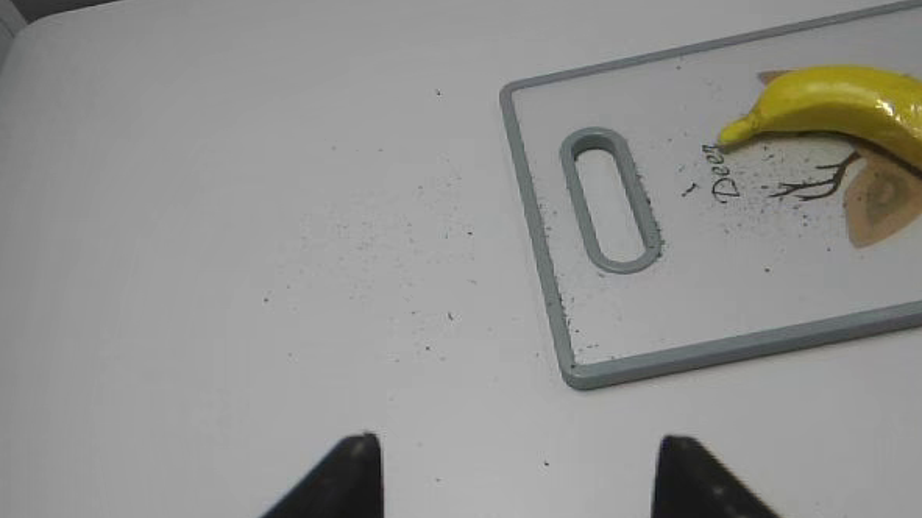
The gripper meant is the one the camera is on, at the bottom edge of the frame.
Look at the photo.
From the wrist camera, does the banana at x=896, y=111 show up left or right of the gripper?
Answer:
right
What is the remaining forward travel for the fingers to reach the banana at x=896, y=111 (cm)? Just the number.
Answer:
30.5
